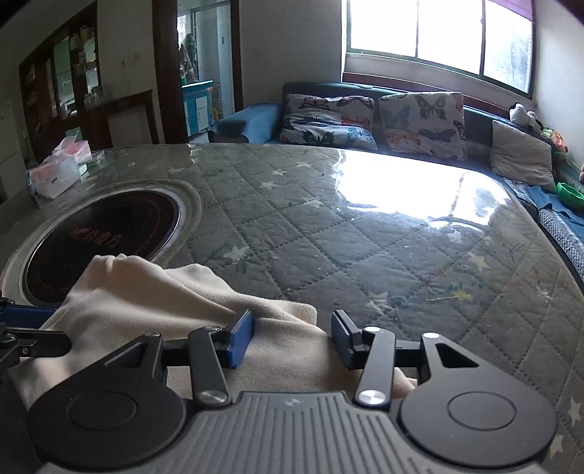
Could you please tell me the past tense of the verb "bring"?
Brought

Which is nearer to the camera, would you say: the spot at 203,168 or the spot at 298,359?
The spot at 298,359

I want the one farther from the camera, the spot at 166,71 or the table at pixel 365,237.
The spot at 166,71

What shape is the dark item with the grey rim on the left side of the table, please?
Round

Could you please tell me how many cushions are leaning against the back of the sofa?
Three cushions

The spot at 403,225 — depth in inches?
~11 inches

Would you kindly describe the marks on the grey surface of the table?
It has small, pale, star-like or leaf-like marks scattered across it.

